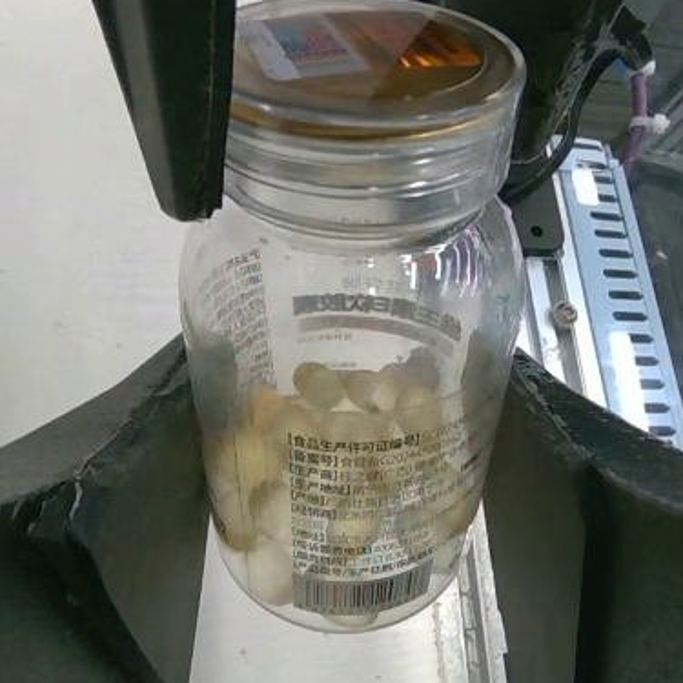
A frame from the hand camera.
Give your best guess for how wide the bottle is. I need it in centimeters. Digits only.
4.7
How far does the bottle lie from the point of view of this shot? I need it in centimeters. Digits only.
8.3
